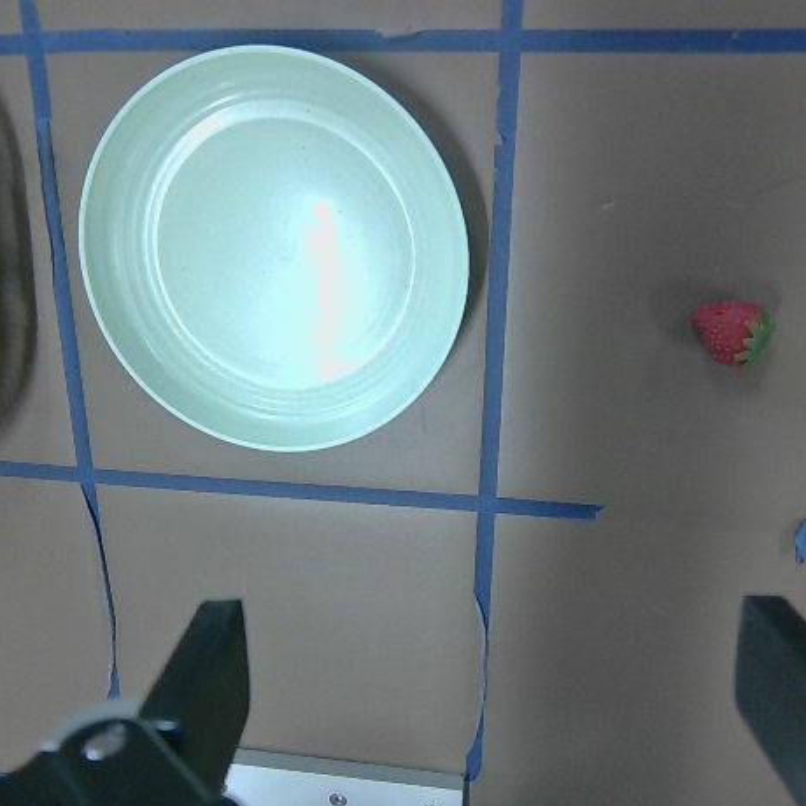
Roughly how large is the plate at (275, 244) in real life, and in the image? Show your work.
Actual size ~ 19.8 cm
Edges: (273, 46), (273, 451)
Apparent size = 451 - 46 = 405 px
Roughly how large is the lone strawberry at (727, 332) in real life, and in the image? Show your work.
Actual size ~ 3.1 cm
Edges: (698, 332), (768, 332)
Apparent size = 768 - 698 = 70 px
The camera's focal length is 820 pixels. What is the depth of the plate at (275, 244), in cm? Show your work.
Distance from the camera = focal length * actual size / apparent size = 820 * 19.8 / 405 = 40.1 cm
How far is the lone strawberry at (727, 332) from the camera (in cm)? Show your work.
Distance from the camera = focal length * actual size / apparent size = 820 * 3.1 / 70 = 36.3 cm
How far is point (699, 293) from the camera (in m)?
0.401
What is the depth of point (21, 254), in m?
0.443
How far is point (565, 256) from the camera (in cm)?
40.4
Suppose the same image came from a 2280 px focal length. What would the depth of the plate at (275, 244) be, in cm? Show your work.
Distance from the camera = focal length * actual size / apparent size = 2280 * 19.8 / 405 = 111.5 cm
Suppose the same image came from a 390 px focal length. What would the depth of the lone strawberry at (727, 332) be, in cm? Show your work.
Distance from the camera = focal length * actual size / apparent size = 390 * 3.1 / 70 = 17.3 cm
